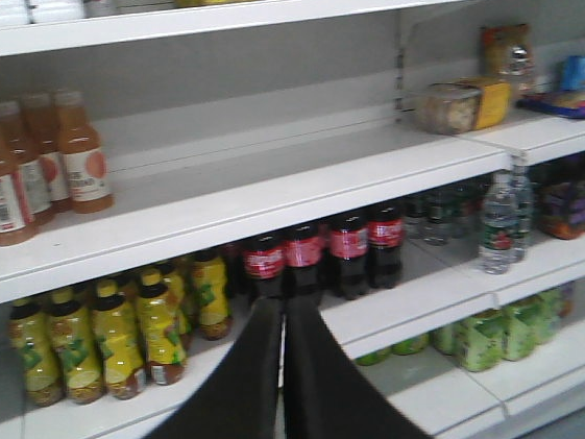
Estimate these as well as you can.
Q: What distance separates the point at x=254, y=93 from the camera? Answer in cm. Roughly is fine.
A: 109 cm
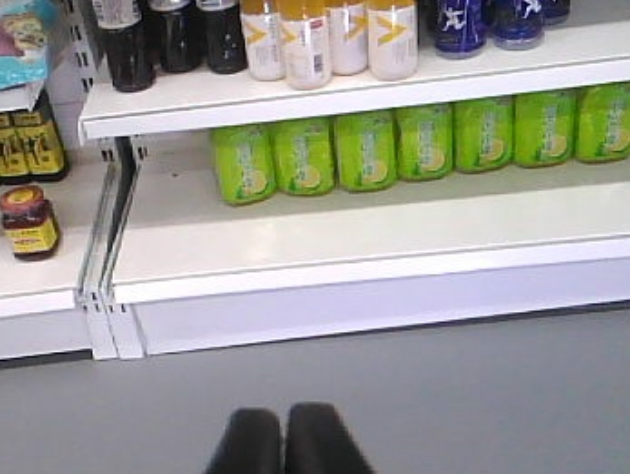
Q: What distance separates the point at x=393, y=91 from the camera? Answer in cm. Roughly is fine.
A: 127 cm
